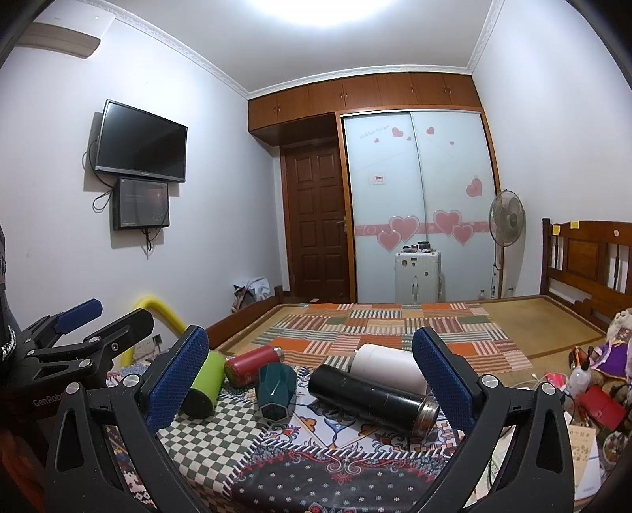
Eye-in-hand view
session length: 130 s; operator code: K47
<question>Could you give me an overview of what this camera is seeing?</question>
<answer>This is a bedroom with white walls, a wall-mounted screen, a dark wooden door and a wardrobe with sliding doors. In front is a bed with a patterned patchwork cover, where several bottles or flasks of different colours are lying. Black gripper jaws with blue pads reach in from the bottom of the view.</answer>
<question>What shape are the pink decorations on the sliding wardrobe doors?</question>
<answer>They are heart-shaped.</answer>
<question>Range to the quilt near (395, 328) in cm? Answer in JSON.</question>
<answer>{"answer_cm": 109}</answer>
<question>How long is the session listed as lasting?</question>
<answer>The session is listed as lasting 130 s.</answer>
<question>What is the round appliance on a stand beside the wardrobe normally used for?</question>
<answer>Blowing air to cool the room</answer>
